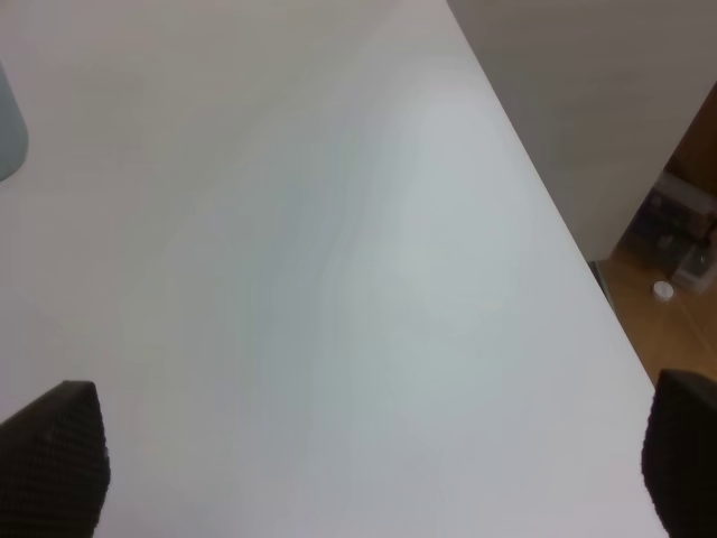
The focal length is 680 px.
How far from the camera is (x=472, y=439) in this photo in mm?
370

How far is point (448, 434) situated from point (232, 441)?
115 mm

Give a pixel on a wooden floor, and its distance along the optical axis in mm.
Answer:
(670, 334), 1363 mm

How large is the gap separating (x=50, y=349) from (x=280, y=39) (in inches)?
13.38

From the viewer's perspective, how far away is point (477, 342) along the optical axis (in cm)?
41.1

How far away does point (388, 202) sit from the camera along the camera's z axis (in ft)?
1.58

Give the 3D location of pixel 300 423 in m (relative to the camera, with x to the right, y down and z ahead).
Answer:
(-0.032, 0.082, 0.367)

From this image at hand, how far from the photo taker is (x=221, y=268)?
0.43 metres

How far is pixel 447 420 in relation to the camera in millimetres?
376

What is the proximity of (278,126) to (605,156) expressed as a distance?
26.96 inches

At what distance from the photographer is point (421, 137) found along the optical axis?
53.0 centimetres

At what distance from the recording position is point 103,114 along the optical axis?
510 millimetres

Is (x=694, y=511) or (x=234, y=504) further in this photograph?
(x=234, y=504)

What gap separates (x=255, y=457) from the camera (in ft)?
1.16

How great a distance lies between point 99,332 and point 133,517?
111 mm

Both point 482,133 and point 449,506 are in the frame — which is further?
point 482,133

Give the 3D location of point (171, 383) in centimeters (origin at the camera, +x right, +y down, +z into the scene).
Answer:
(-10.3, 6.3, 37.5)
